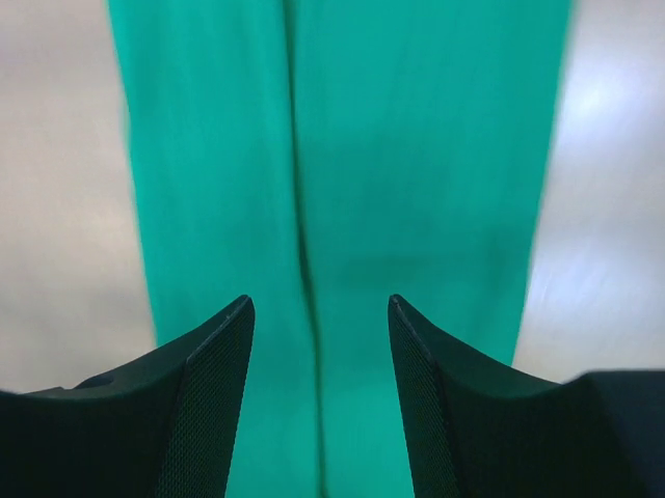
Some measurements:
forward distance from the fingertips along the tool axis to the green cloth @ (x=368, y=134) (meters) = 0.08
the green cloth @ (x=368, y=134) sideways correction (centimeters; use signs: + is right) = +2
